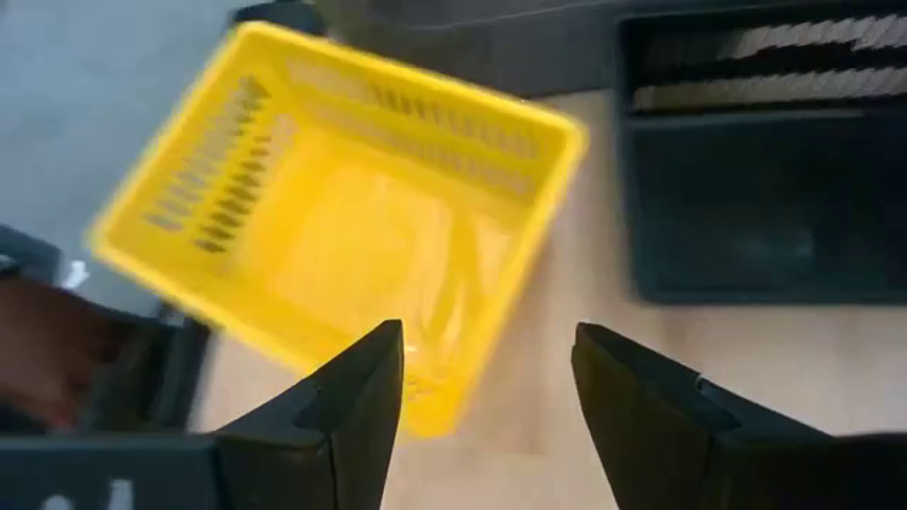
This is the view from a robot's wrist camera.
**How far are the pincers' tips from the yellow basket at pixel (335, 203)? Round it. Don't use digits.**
fourteen centimetres

